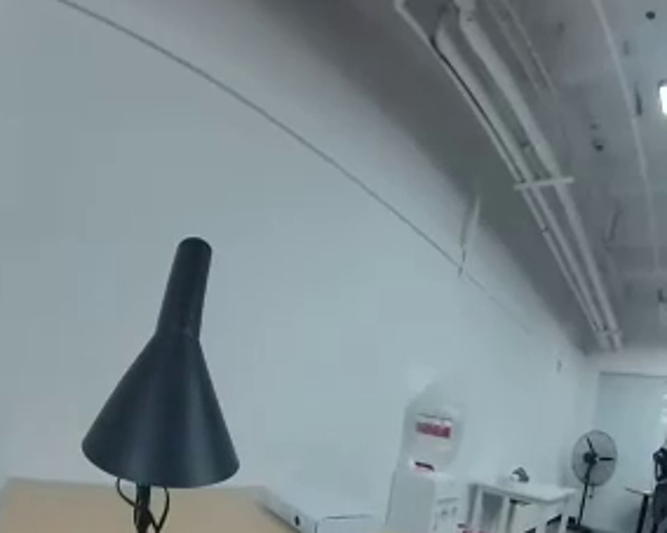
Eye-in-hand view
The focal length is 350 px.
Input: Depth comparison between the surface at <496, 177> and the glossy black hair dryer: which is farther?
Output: I can't see the glossy black hair dryer here.
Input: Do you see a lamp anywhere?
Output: Yep.
